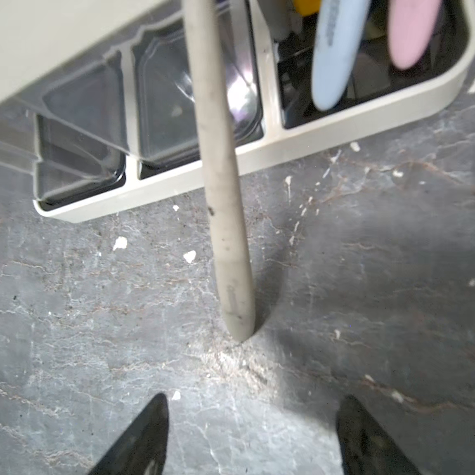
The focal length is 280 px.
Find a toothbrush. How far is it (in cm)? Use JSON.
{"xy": [334, 78], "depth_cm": 9.1}
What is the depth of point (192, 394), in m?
0.149
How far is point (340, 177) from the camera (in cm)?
12.4
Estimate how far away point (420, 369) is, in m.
0.110
